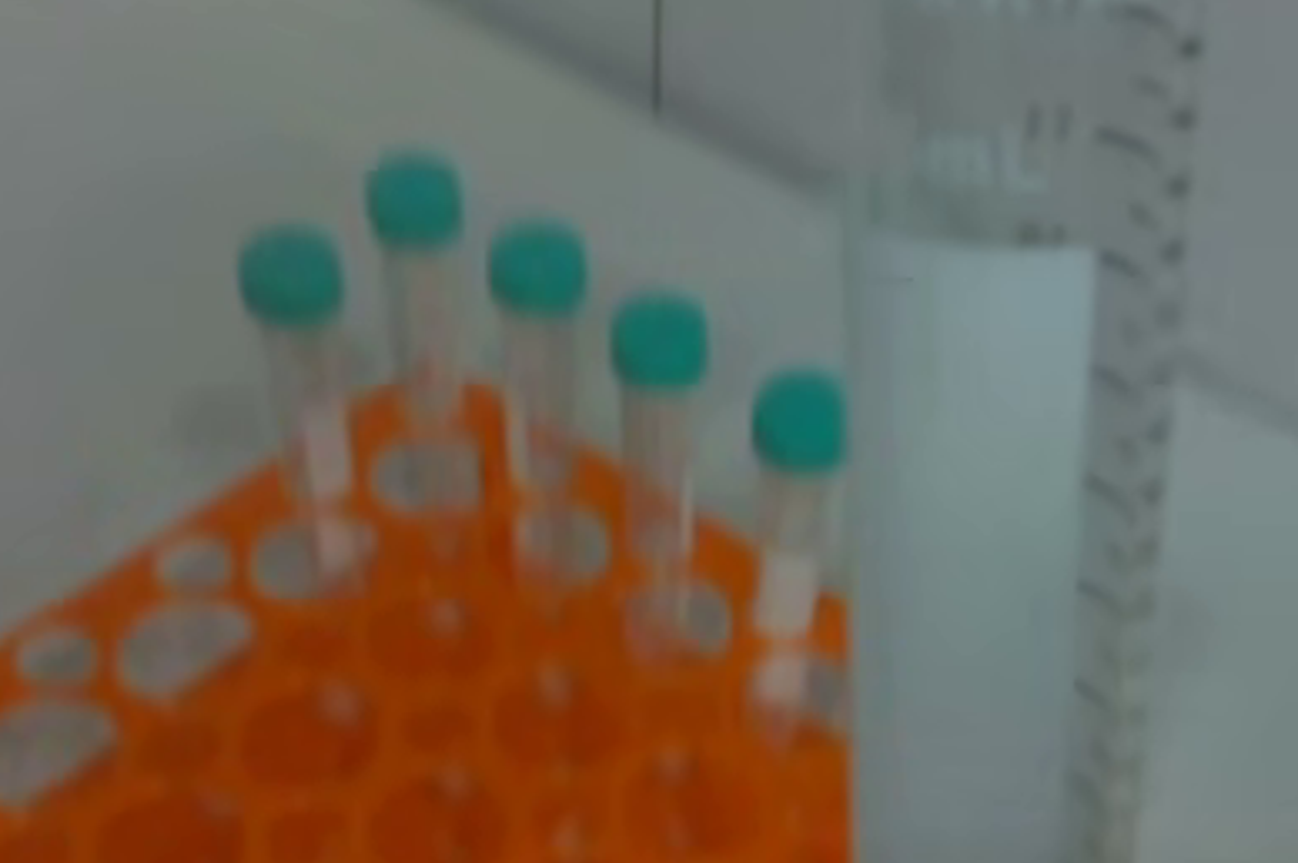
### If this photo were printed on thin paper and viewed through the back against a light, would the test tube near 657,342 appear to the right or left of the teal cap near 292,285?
left

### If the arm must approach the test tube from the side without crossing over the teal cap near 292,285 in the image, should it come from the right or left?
right

